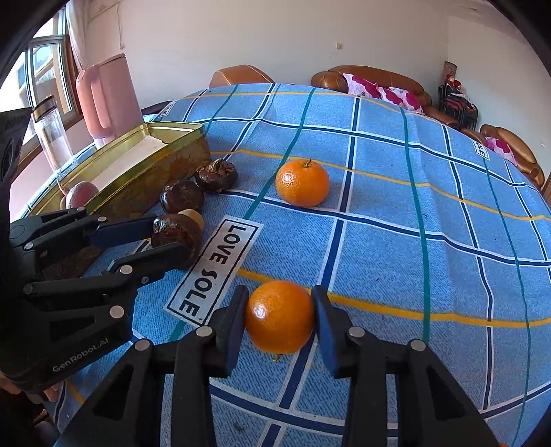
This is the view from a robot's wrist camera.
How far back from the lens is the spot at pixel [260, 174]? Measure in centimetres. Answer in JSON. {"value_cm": 22.1}
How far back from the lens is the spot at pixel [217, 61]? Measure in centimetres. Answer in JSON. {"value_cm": 162.6}
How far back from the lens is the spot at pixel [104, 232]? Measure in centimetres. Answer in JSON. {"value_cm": 10.4}
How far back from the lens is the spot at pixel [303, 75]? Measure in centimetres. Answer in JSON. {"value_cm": 200.8}
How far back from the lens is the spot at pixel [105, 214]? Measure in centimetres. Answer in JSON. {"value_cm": 15.2}
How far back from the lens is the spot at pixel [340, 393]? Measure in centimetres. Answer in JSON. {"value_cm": 8.8}
